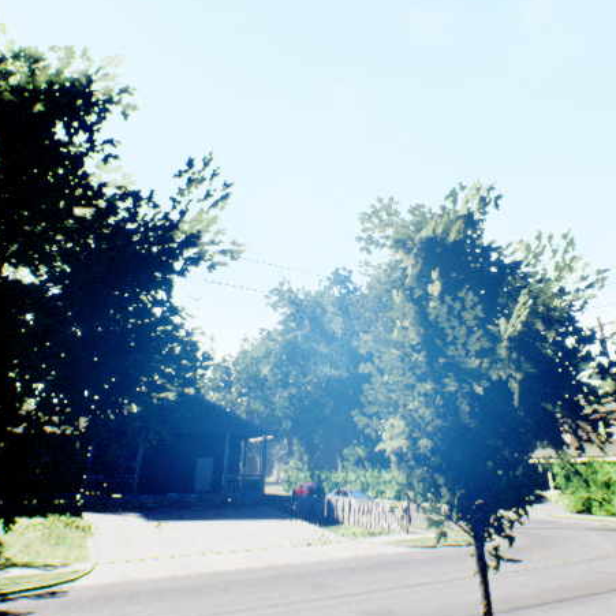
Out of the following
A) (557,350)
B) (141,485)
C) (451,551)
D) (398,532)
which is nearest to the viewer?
(557,350)

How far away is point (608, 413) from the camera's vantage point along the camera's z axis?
4744 mm

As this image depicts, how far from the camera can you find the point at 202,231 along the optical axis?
4879 millimetres

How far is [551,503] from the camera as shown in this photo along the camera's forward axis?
131ft

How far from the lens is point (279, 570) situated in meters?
13.4

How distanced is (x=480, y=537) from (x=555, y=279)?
3498 millimetres

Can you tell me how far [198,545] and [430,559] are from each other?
8844 mm

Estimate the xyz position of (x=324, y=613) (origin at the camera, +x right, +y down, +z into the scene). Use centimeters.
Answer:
(38, 632, 920)

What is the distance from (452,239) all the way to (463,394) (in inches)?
99.5

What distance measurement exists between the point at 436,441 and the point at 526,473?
3.75 ft

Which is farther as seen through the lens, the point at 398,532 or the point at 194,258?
the point at 398,532

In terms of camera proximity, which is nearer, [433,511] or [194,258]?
[194,258]

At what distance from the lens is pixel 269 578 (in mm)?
12337

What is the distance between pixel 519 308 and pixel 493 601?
7.97 m

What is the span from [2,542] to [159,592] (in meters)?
9.09

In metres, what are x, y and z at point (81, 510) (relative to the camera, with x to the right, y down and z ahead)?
(-11.64, 10.46, 23.72)

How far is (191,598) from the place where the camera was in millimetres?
10468

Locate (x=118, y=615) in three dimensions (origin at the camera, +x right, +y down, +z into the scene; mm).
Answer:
(-3842, 6285, 9380)

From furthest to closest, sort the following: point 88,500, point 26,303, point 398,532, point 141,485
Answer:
point 141,485
point 88,500
point 398,532
point 26,303

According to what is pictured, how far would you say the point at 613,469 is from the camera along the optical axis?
26812 mm

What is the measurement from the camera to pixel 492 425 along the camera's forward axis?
5.68 metres

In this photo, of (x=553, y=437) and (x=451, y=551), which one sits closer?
(x=553, y=437)

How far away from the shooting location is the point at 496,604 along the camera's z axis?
378 inches
